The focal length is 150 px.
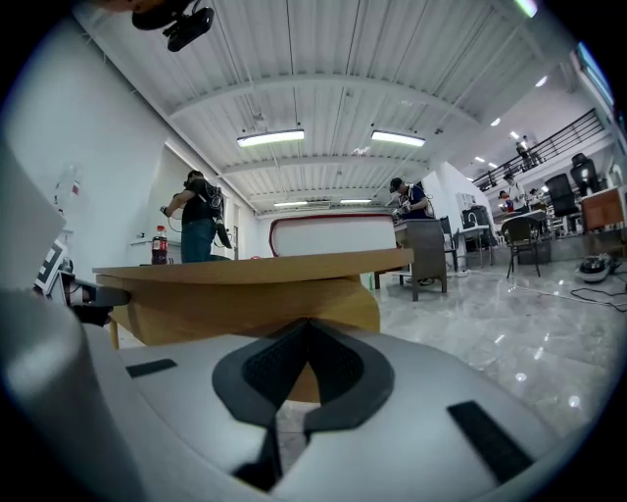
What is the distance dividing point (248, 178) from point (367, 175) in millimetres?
3656

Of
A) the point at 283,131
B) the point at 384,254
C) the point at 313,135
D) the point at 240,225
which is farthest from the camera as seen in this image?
the point at 240,225

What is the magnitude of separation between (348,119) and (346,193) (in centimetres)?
295.3

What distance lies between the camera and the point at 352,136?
2.651m

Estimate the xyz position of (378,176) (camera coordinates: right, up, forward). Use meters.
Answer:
(2.174, 2.299, 4.322)

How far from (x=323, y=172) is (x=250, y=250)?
3.591 metres

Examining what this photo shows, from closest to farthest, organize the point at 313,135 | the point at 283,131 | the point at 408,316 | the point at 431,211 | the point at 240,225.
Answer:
the point at 408,316, the point at 431,211, the point at 283,131, the point at 313,135, the point at 240,225

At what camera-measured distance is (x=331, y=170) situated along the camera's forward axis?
3.918m

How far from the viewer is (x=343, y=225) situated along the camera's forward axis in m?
0.177

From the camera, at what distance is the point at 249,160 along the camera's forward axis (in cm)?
316.4

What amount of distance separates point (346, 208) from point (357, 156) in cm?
222.9

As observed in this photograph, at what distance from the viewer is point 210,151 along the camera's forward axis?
2.571 meters

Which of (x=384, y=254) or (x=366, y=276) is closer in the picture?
(x=384, y=254)

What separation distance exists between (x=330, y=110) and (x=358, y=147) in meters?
1.260

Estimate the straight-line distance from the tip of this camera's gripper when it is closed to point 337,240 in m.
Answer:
0.100

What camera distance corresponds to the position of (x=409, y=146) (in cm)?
280.0

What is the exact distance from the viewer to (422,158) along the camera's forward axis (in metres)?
3.176

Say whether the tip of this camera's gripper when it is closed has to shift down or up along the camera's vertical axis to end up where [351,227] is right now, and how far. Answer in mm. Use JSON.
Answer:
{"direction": "up", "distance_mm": 77}

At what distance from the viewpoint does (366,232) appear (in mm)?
180

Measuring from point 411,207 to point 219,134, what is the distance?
358.8cm

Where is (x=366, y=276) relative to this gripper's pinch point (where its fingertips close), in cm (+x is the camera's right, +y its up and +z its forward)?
(90.3, -42.1, 219.7)

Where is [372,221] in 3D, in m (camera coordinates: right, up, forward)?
(0.079, 0.035, 0.183)

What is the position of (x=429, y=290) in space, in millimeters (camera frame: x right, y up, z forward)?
(1346, -490, 1402)

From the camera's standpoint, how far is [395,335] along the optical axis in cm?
69.4

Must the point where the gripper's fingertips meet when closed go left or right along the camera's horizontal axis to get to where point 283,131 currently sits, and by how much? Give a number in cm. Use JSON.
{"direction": "left", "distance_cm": 46.5}

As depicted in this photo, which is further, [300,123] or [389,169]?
[389,169]

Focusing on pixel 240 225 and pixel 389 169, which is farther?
pixel 240 225
